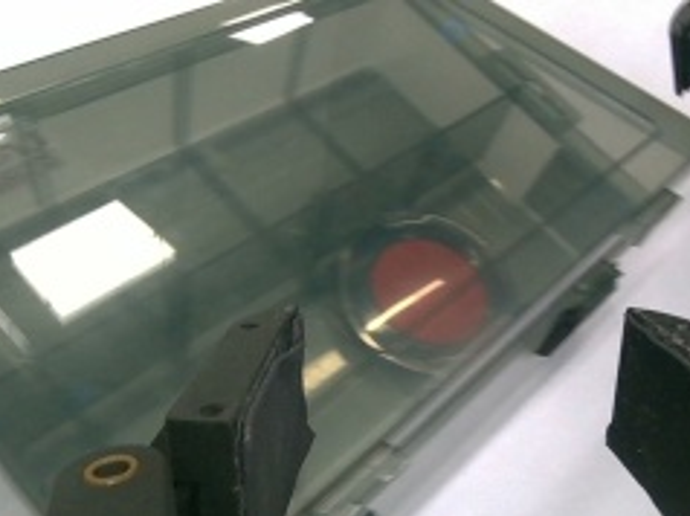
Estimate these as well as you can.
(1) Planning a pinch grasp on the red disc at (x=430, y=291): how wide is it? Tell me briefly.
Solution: My estimate is 4.0 cm.
